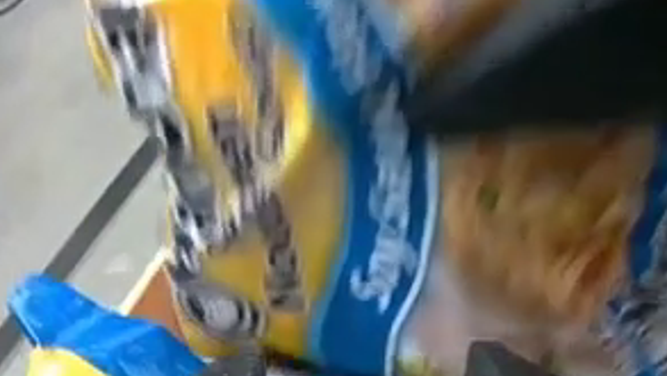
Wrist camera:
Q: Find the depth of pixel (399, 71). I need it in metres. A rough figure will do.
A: Approx. 0.1 m.
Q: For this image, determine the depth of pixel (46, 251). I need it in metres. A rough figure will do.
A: Approx. 1.6 m.
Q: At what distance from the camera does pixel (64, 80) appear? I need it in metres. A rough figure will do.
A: Approx. 1.9 m.
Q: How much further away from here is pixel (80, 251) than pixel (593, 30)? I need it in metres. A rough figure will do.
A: Approx. 1.4 m.
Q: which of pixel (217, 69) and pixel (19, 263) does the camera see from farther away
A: Pixel (19, 263).
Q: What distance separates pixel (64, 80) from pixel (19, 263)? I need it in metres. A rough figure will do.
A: Approx. 0.6 m.
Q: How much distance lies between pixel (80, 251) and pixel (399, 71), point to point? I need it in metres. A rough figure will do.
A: Approx. 1.5 m.
